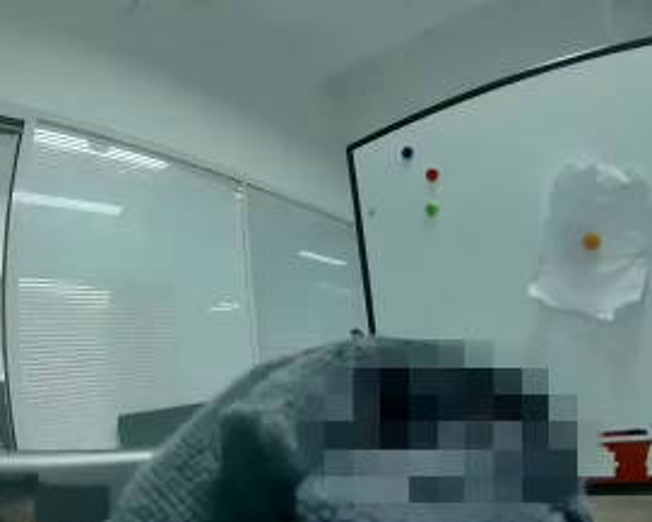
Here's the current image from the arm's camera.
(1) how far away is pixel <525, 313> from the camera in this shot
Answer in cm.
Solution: 66.2
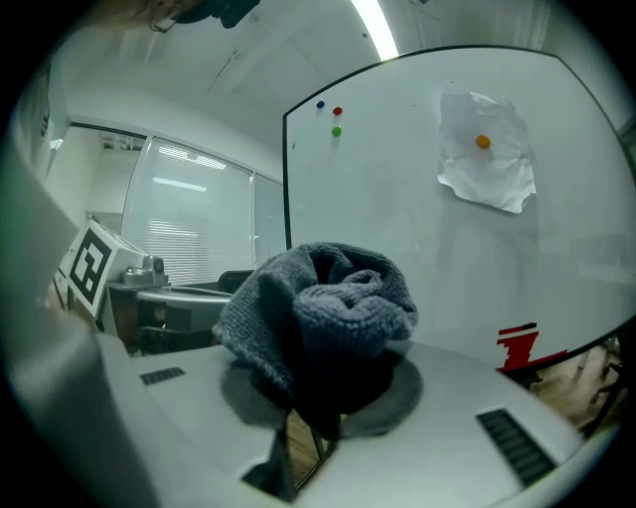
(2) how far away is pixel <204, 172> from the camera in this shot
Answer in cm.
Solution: 122.0
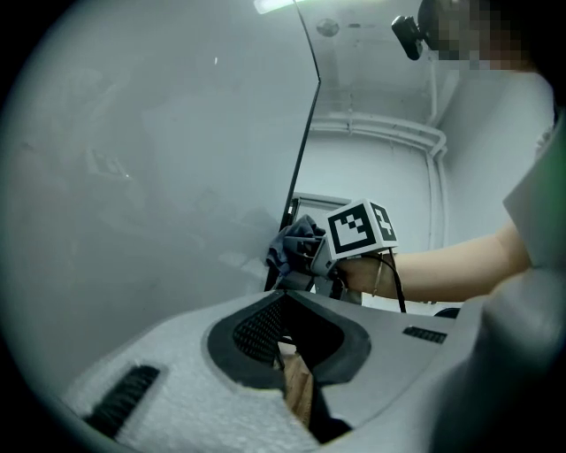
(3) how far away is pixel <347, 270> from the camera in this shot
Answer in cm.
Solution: 18.3
